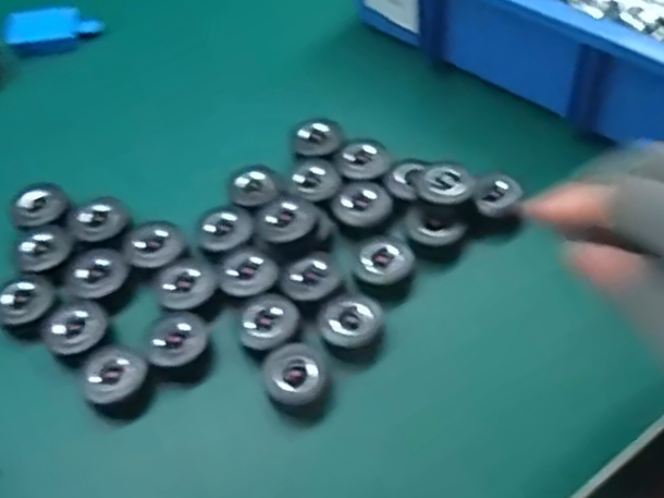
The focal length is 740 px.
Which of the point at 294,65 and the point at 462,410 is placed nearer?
the point at 462,410

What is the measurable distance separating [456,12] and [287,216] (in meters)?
0.189

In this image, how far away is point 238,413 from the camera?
0.431 meters

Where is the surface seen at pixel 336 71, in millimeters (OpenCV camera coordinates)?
(5, -183, 772)

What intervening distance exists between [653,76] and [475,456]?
0.246m

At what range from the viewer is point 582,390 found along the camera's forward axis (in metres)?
0.436

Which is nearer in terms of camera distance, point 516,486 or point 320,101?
point 516,486

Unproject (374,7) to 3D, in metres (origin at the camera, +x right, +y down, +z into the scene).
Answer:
(0.033, -0.185, 0.572)

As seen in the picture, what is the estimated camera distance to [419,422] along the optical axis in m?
0.441

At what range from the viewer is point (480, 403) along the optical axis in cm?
44.4

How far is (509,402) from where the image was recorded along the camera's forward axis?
0.443m

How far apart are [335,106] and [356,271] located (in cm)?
35.5

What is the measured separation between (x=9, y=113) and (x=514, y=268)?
0.498 metres

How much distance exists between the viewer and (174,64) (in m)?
0.767

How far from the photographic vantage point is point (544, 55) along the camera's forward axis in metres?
0.477

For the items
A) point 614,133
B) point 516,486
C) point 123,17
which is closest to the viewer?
point 516,486

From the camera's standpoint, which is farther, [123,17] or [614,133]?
[123,17]

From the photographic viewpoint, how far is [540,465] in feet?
1.419

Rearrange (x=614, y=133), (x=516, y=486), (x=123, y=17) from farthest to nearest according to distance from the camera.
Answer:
(x=123, y=17), (x=614, y=133), (x=516, y=486)

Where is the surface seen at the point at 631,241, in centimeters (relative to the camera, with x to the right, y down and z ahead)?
(11.9, -0.3, 29.2)

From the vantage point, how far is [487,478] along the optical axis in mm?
434

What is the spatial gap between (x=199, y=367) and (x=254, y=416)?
0.043 metres

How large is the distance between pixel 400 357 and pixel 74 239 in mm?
219
